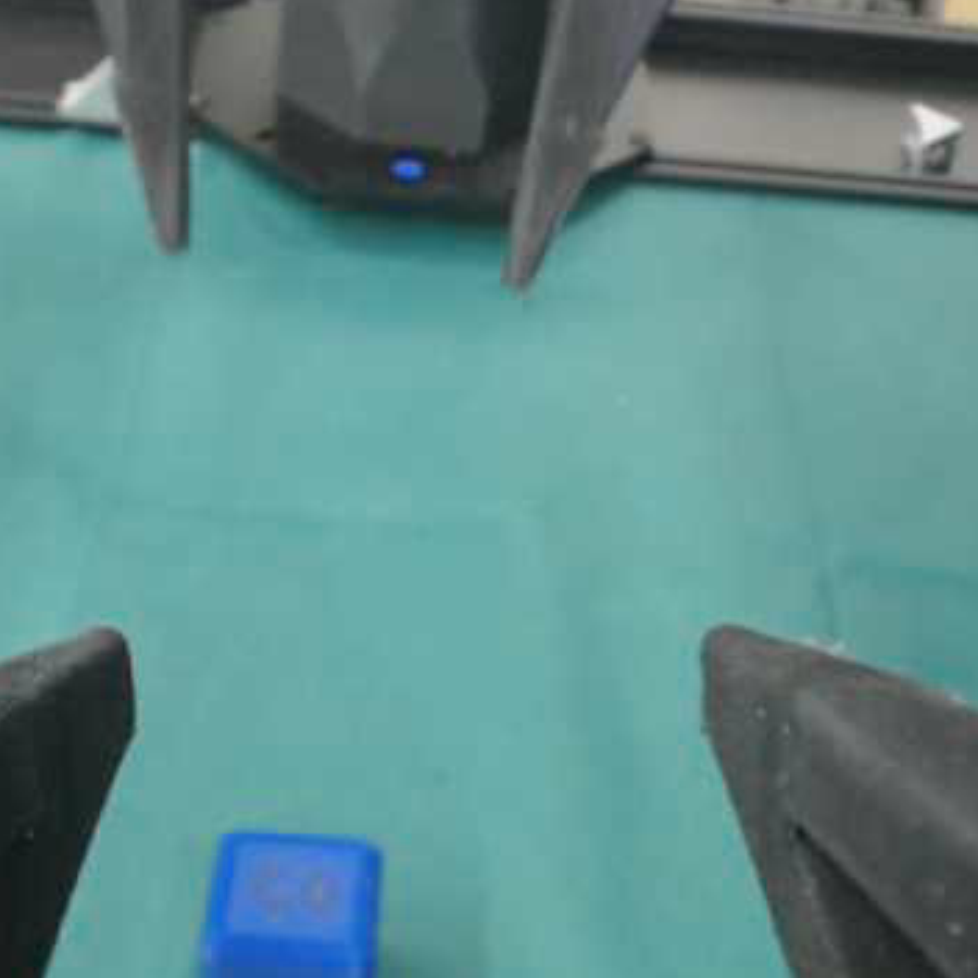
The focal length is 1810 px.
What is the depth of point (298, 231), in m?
0.686
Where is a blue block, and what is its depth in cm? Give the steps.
Position in the image: (293, 926)
Opposite edges: (204, 940), (376, 949)
Apparent size = √((376 − 204)² + (949 − 940)²) = 172 px
Actual size ≈ 3.8 cm
Depth = focal length × actual size / apparent size = 1810 × 3.8 / 172 = 40.0 cm
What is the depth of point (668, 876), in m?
0.472
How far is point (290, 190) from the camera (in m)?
0.707
